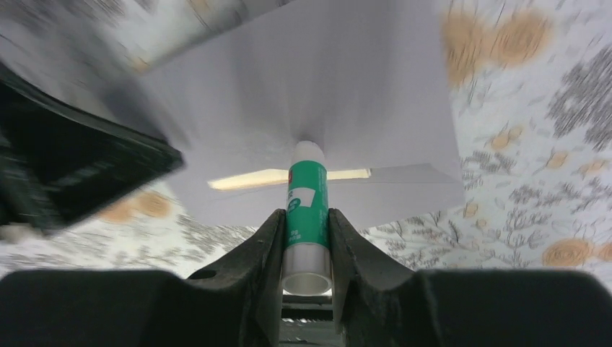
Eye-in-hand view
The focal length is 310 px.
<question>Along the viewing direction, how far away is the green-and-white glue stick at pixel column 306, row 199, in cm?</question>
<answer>13.6 centimeters</answer>
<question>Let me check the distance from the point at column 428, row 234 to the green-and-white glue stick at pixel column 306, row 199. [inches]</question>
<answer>6.9 inches</answer>
